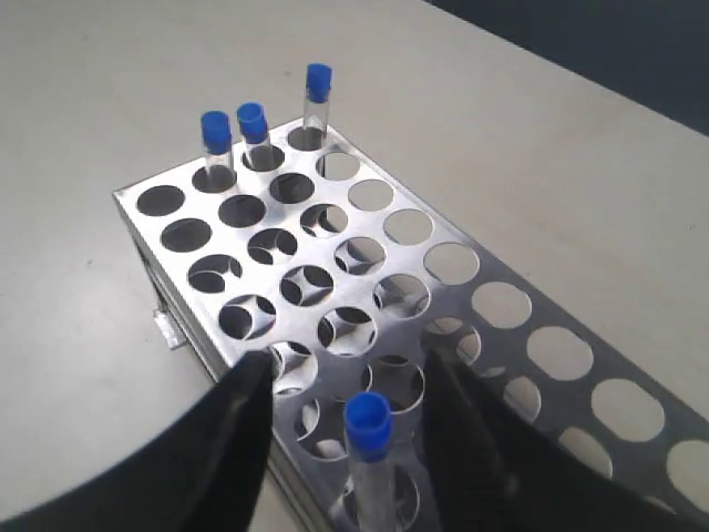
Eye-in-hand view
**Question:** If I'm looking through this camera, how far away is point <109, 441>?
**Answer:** 25.4cm

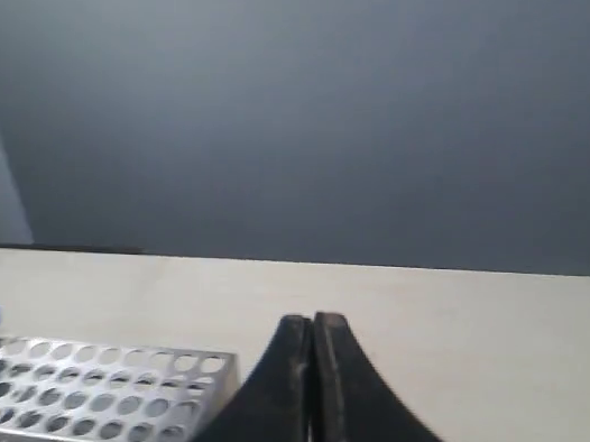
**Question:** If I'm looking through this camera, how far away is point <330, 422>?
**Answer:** 8.2cm

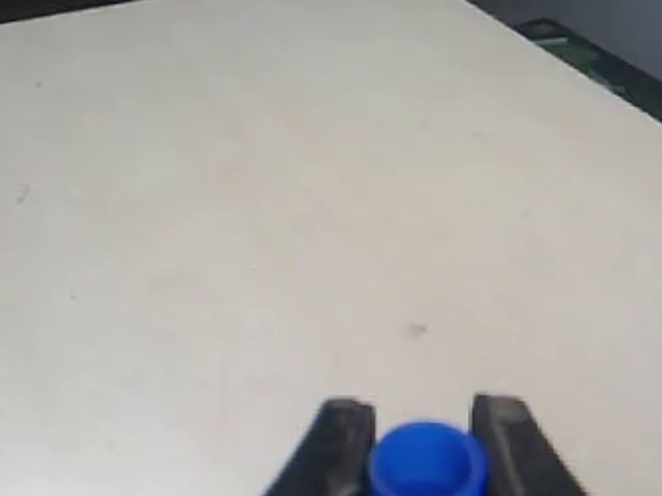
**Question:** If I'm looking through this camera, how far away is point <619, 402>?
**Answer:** 34.1cm

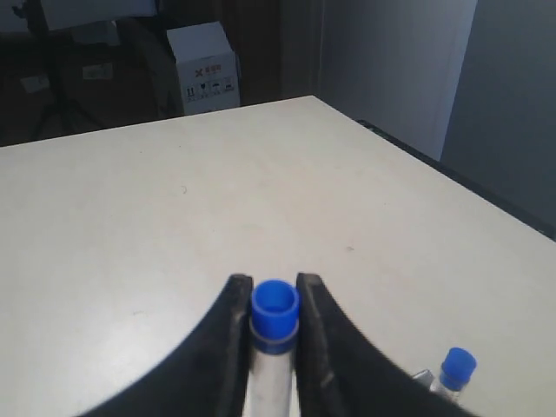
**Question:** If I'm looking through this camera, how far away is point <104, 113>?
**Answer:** 159.0cm

